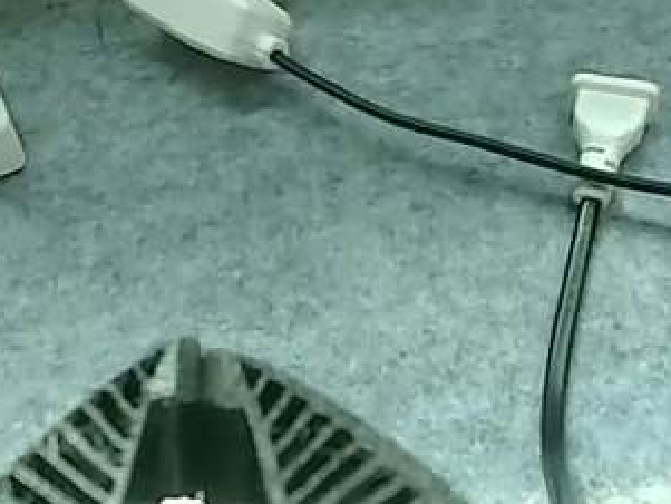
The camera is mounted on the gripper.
The depth at the loose white plug at <611, 112> is 27.1 cm.
The distance from the loose white plug at <611, 112> to the surface at <179, 315> is 12.7 cm.
The distance from the camera to the surface at <36, 268> is 27.2 cm.
